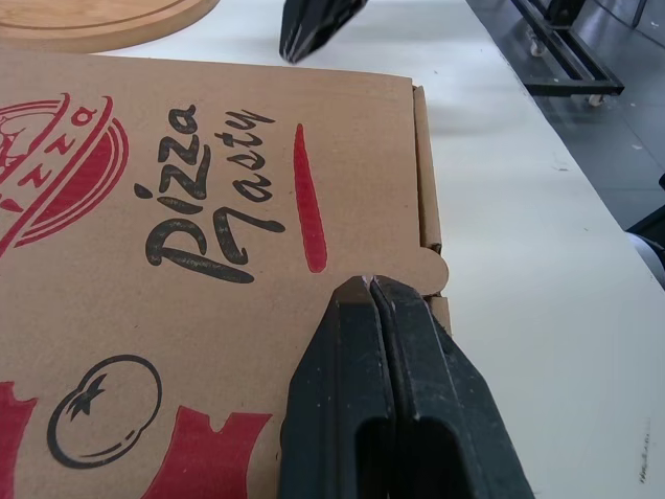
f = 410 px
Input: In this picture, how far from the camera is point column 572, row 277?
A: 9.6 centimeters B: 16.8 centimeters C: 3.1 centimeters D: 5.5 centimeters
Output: B
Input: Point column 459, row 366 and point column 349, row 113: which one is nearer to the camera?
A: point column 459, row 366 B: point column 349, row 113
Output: A
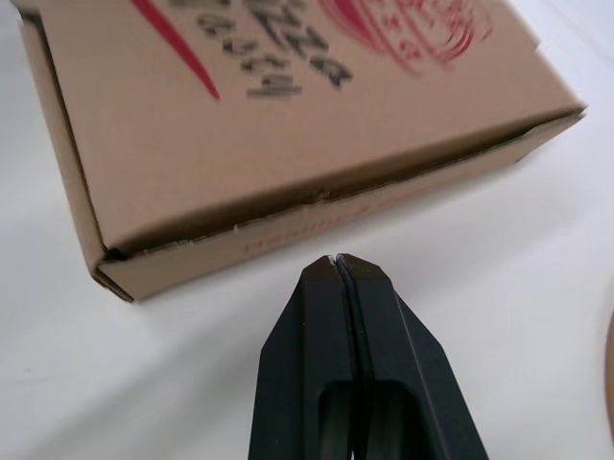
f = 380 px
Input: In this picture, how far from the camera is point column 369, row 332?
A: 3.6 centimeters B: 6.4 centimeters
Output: B
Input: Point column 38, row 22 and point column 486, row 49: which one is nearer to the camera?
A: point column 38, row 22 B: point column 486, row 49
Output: A
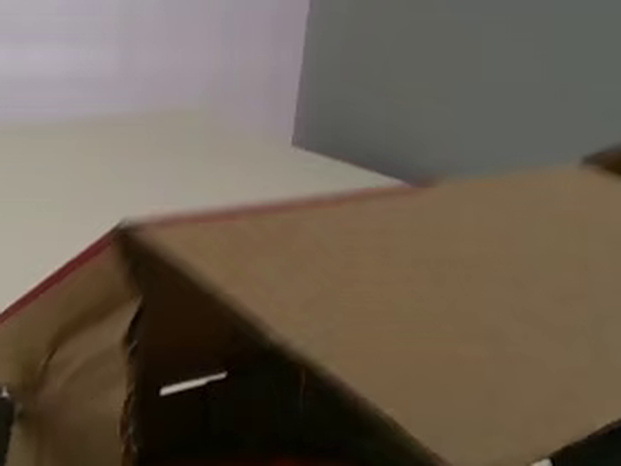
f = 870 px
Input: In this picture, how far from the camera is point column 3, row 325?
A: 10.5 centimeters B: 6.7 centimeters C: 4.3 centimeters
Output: A
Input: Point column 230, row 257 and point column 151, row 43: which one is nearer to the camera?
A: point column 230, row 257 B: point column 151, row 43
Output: A
